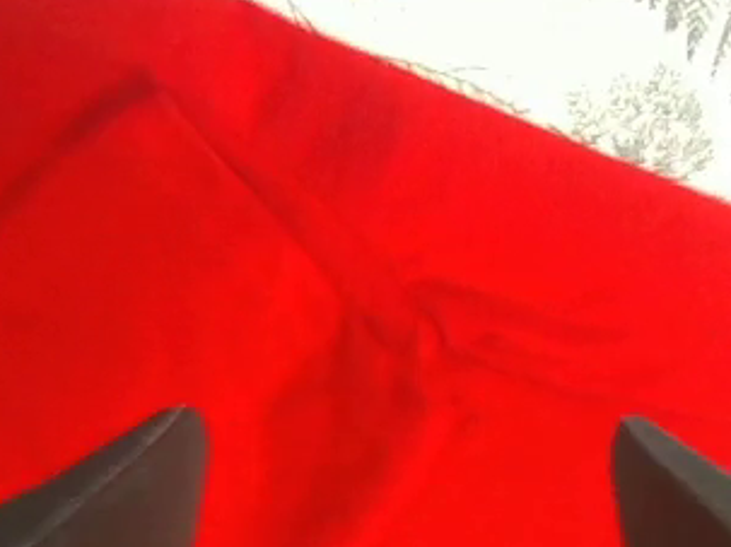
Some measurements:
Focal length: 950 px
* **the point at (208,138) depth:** 232mm
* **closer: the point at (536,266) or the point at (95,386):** the point at (95,386)
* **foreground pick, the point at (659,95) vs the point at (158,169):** the point at (158,169)
